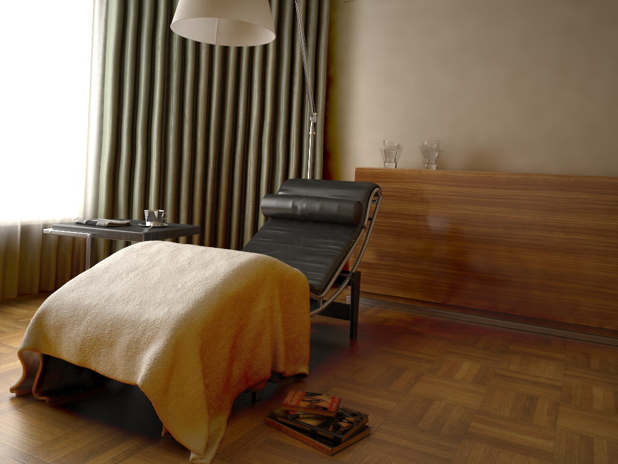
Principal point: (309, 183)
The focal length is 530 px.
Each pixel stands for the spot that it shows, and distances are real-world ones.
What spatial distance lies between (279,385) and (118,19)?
8.38 ft

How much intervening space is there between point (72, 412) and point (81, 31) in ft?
8.04

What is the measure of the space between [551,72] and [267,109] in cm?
189

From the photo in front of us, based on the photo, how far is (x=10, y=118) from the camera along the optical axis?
294 cm

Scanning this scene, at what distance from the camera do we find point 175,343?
1527 millimetres

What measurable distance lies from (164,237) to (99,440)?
110cm

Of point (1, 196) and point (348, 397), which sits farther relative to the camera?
point (1, 196)

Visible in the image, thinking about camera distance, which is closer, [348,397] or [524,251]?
[348,397]

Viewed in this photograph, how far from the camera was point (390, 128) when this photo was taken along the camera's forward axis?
12.7 feet

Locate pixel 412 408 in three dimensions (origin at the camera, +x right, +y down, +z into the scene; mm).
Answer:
(370, 802, 1903)

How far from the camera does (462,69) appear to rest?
144 inches

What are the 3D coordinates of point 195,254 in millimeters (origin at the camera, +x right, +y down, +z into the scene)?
(-416, 257, 1960)

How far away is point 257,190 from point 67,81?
1.43 metres

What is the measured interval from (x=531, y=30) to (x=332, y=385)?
103 inches

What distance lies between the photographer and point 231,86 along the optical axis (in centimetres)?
371

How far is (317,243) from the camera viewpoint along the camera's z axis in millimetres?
2723

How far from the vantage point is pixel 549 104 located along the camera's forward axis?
3.40 metres

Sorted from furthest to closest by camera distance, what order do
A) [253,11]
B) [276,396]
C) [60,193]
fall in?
1. [60,193]
2. [253,11]
3. [276,396]

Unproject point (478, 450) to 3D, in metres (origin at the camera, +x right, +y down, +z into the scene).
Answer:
(0.52, 0.81, 1.63)

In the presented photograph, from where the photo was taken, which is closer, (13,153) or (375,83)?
(13,153)

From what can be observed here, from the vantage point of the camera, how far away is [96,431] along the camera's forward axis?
1619 millimetres

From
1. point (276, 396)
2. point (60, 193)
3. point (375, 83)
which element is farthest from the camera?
point (375, 83)

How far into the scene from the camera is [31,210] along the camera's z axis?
3126 mm
